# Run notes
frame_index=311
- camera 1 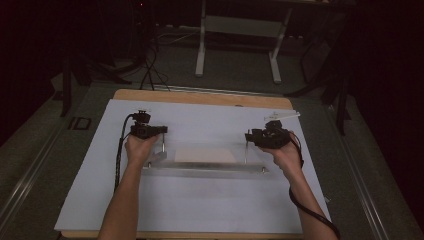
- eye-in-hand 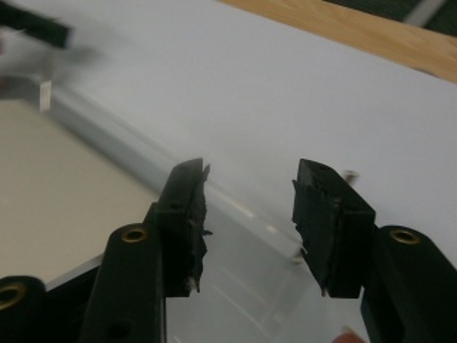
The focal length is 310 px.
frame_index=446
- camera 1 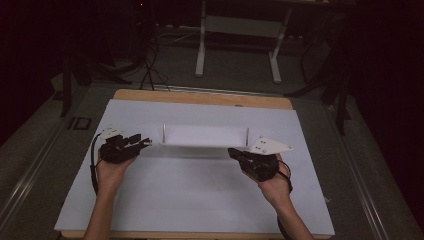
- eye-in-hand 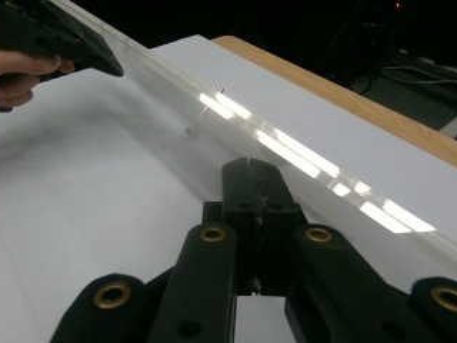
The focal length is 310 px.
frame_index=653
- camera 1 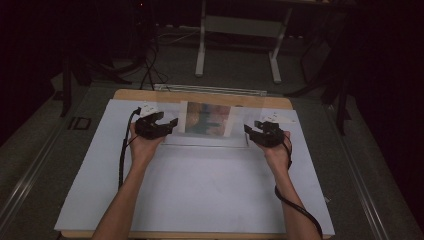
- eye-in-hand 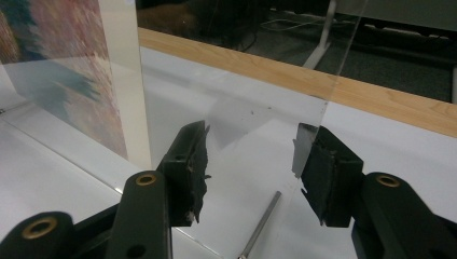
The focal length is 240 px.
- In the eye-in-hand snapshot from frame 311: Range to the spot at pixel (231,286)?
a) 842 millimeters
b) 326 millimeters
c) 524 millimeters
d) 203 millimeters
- d)
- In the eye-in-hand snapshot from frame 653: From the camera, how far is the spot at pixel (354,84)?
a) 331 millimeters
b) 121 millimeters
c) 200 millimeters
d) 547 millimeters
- a)
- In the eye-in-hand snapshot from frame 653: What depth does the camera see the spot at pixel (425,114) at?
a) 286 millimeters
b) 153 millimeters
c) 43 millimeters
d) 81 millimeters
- a)
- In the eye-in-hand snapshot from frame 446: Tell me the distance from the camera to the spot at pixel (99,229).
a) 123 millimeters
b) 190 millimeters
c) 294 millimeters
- c)
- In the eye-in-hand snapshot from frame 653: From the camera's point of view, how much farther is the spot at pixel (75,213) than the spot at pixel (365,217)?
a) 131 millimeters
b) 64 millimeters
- a)
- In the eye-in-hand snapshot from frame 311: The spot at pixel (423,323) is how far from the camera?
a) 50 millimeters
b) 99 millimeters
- a)
